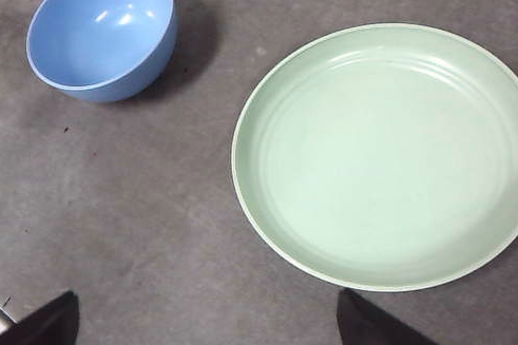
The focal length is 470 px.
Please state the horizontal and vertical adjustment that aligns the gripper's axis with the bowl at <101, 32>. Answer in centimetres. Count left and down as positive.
[10.0, -5.0]

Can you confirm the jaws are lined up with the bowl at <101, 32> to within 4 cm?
No

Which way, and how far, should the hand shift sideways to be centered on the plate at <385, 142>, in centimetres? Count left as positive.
-12.7

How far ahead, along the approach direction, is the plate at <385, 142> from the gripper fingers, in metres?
0.227

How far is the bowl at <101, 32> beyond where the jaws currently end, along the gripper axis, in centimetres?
37.1

